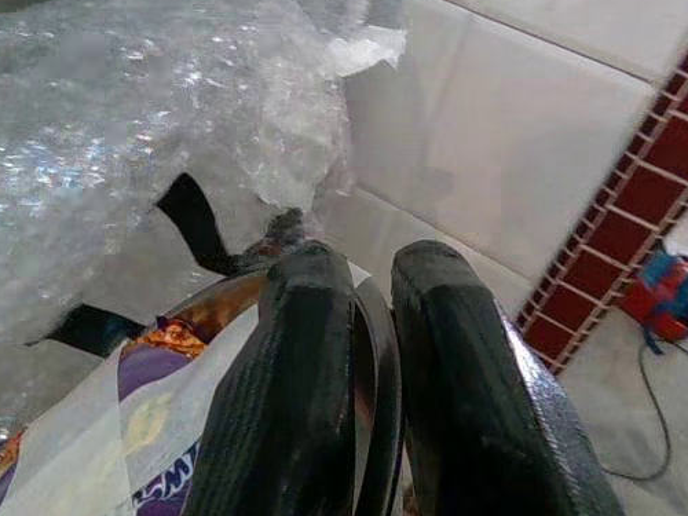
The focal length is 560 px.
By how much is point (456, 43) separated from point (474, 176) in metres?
0.135

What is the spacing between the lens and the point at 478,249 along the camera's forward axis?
2.017ft

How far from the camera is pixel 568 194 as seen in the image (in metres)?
0.536

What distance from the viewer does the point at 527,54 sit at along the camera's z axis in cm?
49.5

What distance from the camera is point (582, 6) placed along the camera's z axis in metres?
0.456

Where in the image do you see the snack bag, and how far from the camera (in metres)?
(91, 452), 0.142 metres

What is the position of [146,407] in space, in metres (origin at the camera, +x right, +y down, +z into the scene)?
(-0.051, 0.039, 0.144)

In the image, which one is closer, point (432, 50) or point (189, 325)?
point (189, 325)

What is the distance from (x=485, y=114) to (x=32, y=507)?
0.498m

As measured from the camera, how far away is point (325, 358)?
0.065m

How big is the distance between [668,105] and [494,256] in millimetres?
221

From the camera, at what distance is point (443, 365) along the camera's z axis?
6.6 centimetres

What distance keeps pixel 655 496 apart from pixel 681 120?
0.797m

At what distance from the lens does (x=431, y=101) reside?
55.9 centimetres

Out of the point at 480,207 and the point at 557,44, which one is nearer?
the point at 557,44

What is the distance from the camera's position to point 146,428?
137 millimetres

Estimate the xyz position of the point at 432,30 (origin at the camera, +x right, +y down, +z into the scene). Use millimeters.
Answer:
(85, -218, 525)

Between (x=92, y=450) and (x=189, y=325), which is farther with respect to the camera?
(x=189, y=325)
